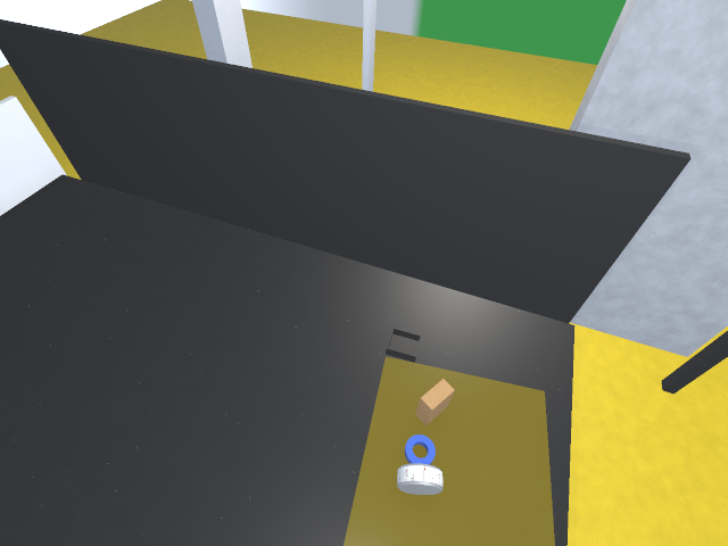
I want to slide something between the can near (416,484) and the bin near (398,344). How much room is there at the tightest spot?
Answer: 249 mm
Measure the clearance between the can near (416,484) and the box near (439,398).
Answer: 99 mm
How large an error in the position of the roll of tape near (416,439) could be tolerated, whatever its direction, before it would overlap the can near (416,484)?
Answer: 13 mm
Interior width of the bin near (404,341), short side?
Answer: 56 mm
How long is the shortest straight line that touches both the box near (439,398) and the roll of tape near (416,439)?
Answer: 27 mm
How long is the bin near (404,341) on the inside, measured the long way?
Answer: 67 mm
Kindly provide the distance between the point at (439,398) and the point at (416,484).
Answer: 166 mm
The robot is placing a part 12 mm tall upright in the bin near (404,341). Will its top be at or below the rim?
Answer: Yes
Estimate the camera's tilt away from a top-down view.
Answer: 41 degrees
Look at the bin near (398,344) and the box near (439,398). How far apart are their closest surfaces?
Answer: 93 mm
